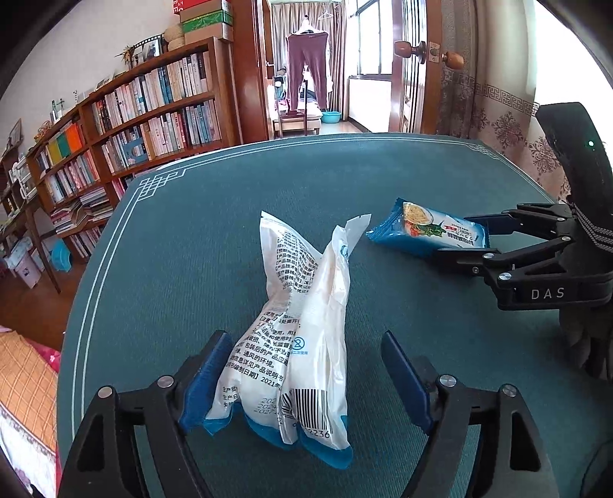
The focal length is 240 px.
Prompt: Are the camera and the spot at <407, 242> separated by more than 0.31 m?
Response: No.

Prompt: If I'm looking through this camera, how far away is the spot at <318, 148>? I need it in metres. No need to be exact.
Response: 0.31

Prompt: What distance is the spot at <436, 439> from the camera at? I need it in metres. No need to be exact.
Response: 0.04

